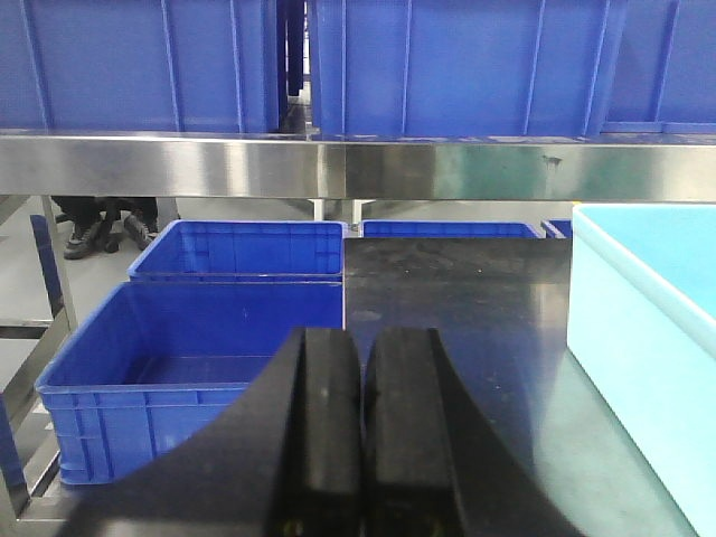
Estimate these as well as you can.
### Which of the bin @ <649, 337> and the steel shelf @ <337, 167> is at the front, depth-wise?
bin

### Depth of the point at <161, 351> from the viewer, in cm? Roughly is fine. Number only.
102

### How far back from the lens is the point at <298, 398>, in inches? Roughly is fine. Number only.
4

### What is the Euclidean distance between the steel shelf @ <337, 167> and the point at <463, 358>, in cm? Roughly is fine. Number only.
25

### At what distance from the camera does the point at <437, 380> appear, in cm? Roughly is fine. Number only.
10

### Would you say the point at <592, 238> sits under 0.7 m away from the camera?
Yes.

